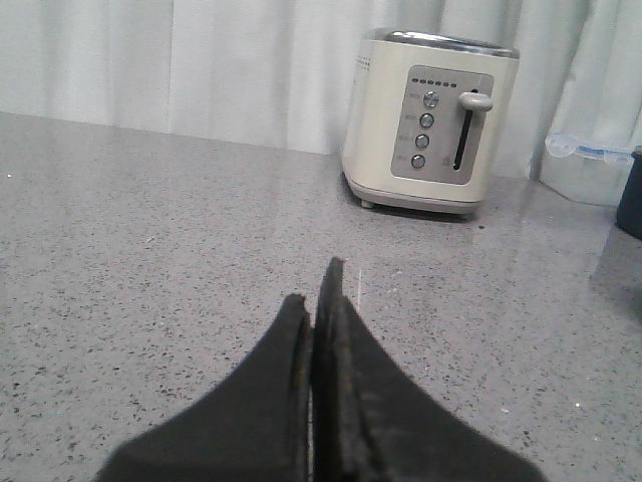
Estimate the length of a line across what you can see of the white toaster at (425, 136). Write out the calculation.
Actual span ~ 16.6 cm
Edges: (414, 208), (441, 36)
Apparent span = sqrt((441 - 414)**2 + (208 - 36)**2) = 174 px
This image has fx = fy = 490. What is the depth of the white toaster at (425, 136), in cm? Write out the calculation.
Depth = focal length * actual span / apparent span = 490 * 16.6 / 174 = 46.7 cm
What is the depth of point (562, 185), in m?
0.701
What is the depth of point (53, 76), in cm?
72.2
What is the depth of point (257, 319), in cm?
30.3
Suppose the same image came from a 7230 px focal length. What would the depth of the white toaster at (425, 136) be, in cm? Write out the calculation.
Depth = focal length * actual span / apparent span = 7230 * 16.6 / 174 = 689.8 cm
